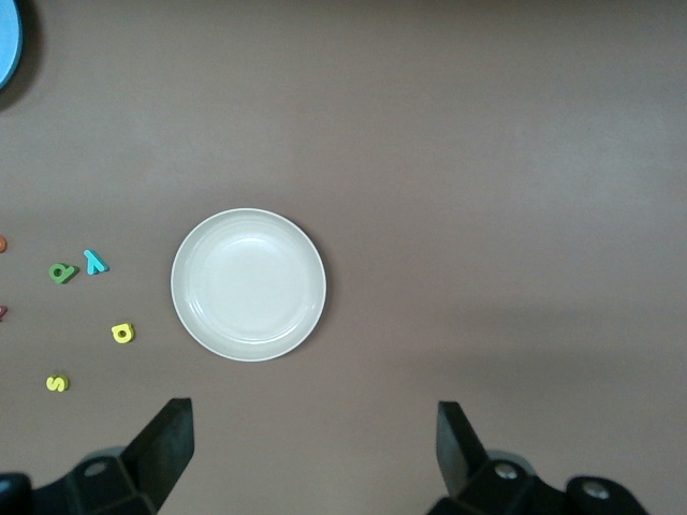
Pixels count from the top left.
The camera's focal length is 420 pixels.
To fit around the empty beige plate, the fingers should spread 200 millimetres.
